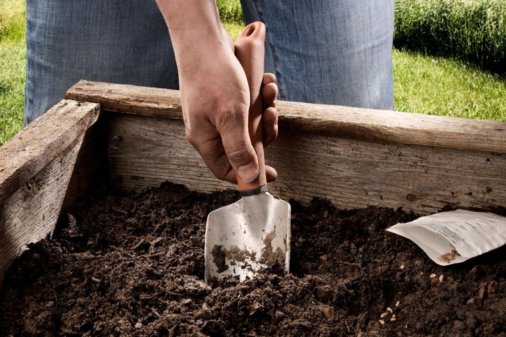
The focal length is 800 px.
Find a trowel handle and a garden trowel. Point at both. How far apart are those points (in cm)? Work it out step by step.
Trowel handle: pixel (254, 76), depth ≈ 76.1 cm
Garden trowel: pixel (256, 208), depth ≈ 77.4 cm
Difference in the image plane ≈ 12.6 cm
Depth difference = 77.4 − 76.1 = 1.3 cm
Distance = √(difference in the image plane² + depth difference²) = √(12.6² + 1.3²) = 12.7 cm
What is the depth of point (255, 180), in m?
0.76
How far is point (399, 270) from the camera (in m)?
0.73
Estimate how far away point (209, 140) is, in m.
0.75
